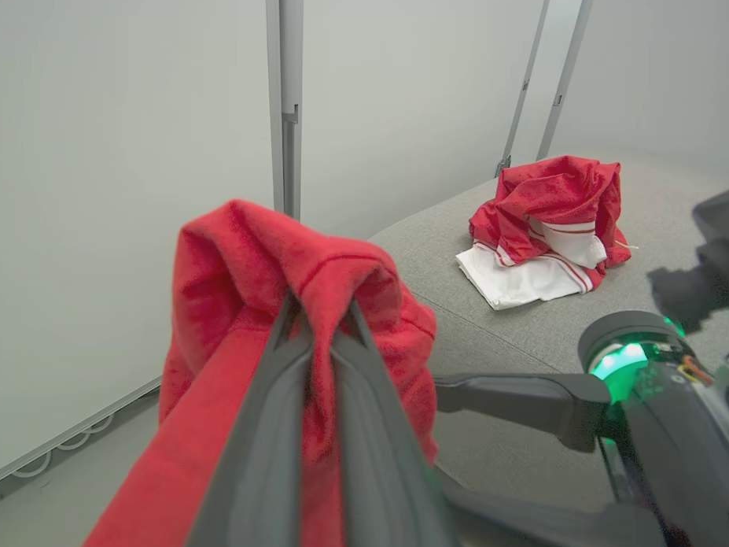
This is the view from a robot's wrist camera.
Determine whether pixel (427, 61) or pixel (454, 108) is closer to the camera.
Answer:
pixel (427, 61)
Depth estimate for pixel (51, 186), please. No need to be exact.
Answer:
around 16in
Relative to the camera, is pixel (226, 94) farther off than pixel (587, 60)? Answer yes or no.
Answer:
no
